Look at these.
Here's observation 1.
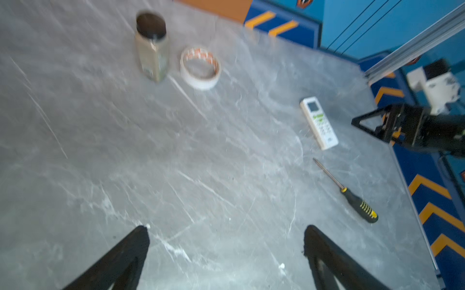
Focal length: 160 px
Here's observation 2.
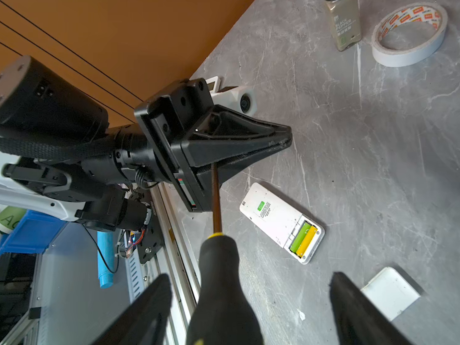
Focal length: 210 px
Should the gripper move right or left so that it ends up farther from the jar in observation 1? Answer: right
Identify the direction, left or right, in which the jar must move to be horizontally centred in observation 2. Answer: left
